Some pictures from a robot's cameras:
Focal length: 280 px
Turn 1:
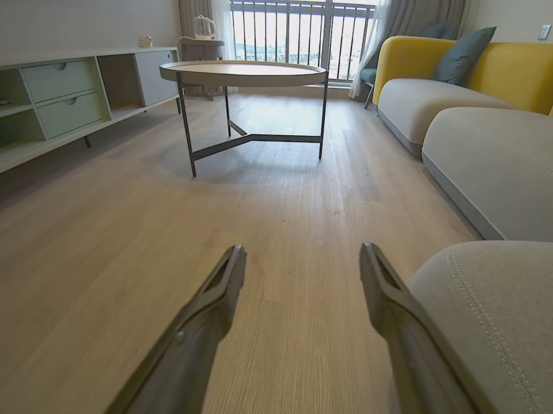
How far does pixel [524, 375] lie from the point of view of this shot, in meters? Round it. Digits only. 0.2
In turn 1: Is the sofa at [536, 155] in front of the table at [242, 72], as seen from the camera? Yes
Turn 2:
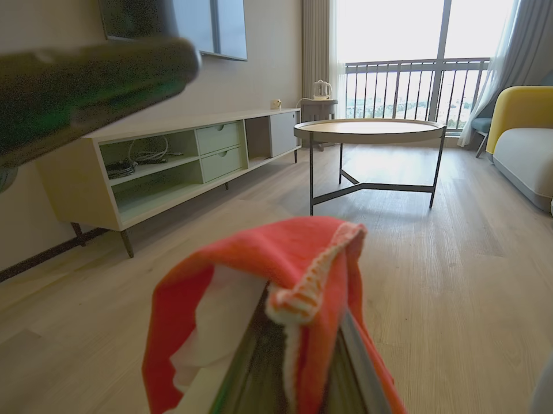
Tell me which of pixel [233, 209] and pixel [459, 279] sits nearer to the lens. pixel [459, 279]
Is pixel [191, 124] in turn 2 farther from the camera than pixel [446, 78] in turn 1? No
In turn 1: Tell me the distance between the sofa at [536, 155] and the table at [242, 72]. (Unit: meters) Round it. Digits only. 1.1
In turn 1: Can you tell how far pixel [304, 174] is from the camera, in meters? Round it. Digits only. 1.4
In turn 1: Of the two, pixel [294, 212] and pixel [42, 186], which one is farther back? pixel [42, 186]
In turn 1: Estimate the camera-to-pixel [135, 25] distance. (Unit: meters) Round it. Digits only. 2.3
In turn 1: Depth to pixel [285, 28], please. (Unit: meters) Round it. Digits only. 3.2
